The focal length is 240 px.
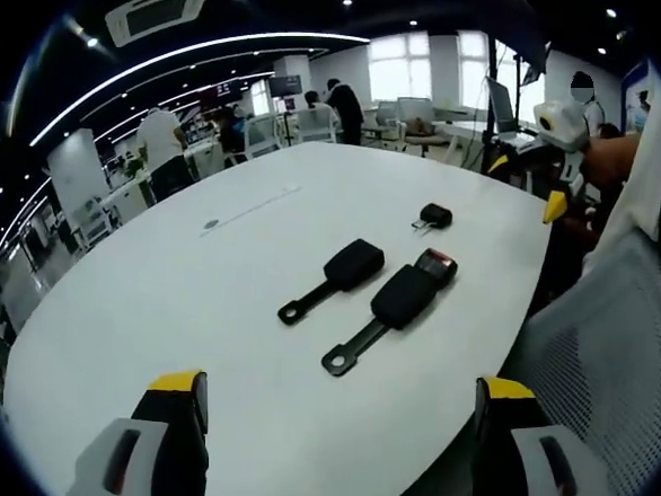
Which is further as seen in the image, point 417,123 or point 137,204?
point 417,123

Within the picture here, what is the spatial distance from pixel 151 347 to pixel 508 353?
0.44m

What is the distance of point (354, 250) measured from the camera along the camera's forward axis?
31.4 cm

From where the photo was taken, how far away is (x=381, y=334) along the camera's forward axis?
0.24m

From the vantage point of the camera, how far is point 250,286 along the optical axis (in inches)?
12.12

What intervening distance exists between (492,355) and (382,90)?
5.16 m

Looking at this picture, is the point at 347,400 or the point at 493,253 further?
the point at 493,253

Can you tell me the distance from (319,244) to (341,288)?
0.338 feet

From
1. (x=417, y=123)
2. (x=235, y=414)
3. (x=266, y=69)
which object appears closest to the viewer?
(x=235, y=414)

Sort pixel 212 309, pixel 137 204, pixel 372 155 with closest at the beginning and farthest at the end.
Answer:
pixel 212 309 → pixel 372 155 → pixel 137 204

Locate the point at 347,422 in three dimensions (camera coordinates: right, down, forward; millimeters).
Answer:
(14, 148, 164)

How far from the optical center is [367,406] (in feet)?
0.57

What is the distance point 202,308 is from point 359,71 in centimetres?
551.8

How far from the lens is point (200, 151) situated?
2.28 m

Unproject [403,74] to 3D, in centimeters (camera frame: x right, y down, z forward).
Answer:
(134.6, -335.5, 354.0)

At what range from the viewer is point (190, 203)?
2.095ft

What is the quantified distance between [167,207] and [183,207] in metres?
0.11

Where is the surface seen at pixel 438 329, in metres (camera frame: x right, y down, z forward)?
(0.117, 0.088, 0.230)

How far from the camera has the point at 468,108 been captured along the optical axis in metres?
3.07

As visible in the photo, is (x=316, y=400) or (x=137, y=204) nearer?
(x=316, y=400)

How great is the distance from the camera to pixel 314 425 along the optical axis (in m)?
0.16

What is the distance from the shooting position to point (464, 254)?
0.32 m

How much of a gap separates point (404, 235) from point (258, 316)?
254mm
